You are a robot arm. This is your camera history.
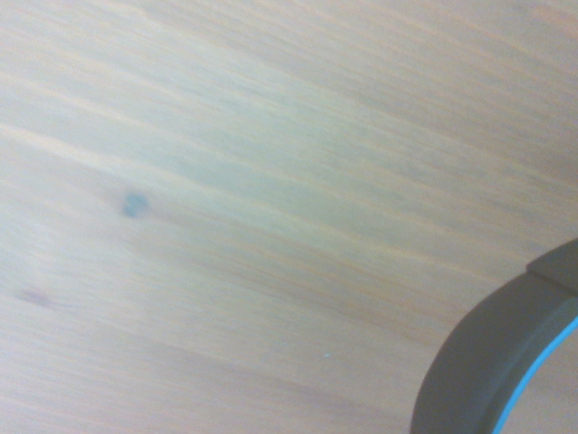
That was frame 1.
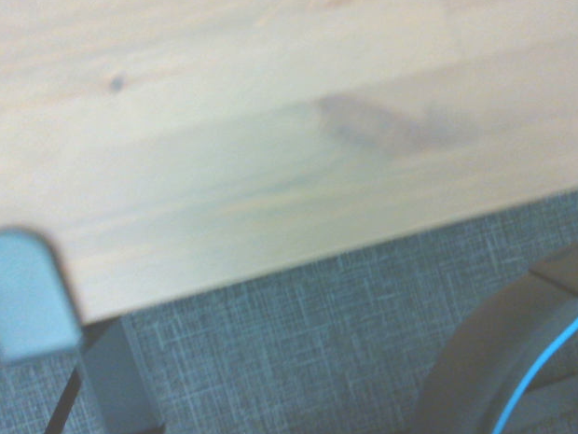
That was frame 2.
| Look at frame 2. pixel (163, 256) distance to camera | 30 centimetres. |
